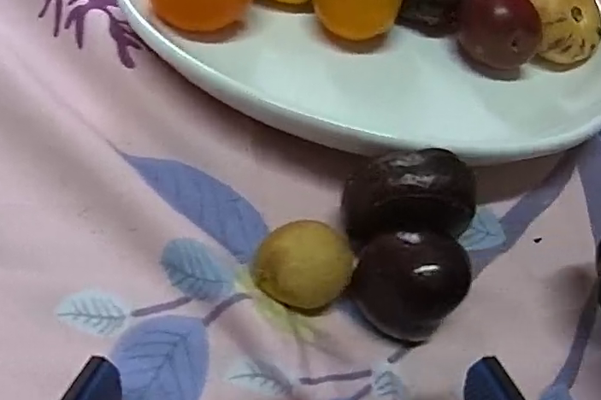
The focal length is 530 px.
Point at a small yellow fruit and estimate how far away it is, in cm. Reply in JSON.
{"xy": [303, 262], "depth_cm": 14.6}
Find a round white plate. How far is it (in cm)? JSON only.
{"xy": [408, 93], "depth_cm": 21.3}
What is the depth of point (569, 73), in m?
0.233
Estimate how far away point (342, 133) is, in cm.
15.8
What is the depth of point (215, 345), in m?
0.149
